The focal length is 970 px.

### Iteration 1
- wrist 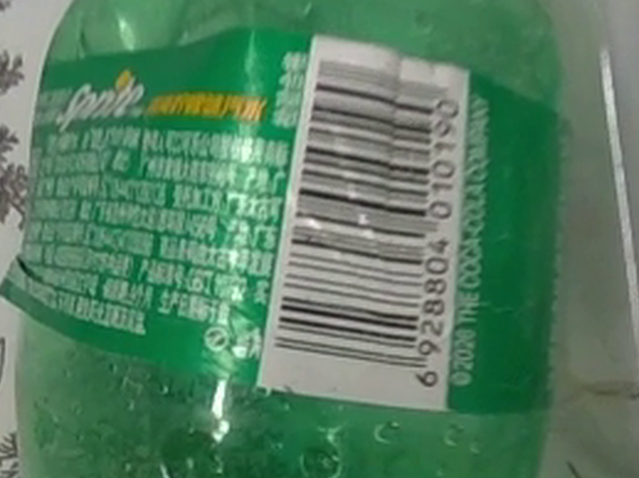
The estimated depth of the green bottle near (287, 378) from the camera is 8 cm.
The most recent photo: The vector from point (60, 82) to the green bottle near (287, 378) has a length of 4 cm.
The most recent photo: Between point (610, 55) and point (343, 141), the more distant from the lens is point (610, 55).

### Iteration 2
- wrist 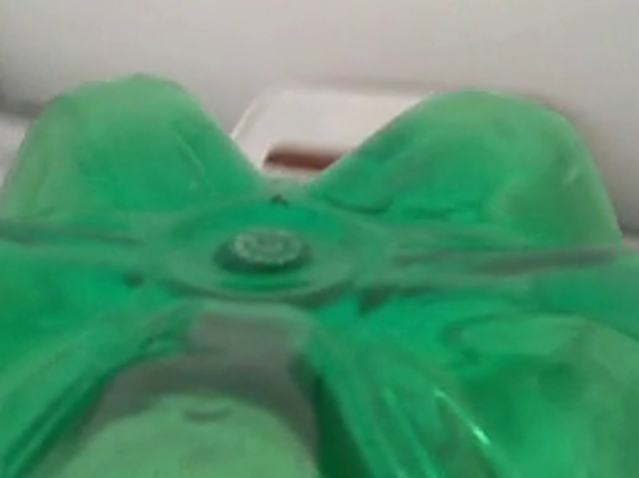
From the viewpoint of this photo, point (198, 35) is 72 cm away.
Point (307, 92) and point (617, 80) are 20 cm apart.

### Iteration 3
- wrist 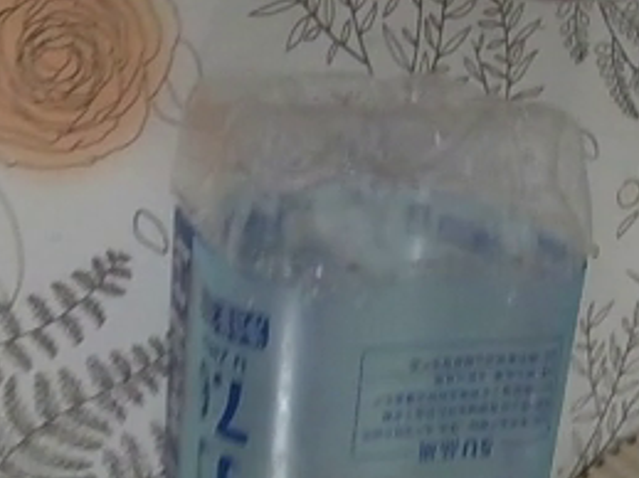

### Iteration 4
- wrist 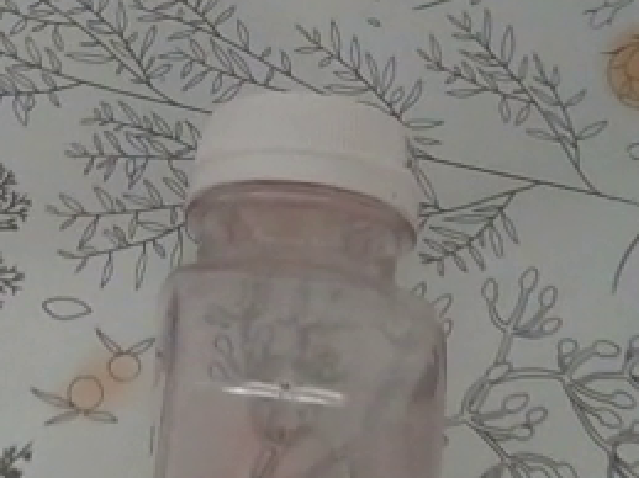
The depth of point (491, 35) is 23 cm.
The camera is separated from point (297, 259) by 14 cm.
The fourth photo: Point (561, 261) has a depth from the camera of 22 cm.
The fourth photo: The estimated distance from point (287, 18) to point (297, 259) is 9 cm.
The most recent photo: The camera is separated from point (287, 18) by 22 cm.
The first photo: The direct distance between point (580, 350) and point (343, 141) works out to 8 cm.
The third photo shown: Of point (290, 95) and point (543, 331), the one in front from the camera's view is point (543, 331).
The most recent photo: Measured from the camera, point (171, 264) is 20 cm away.
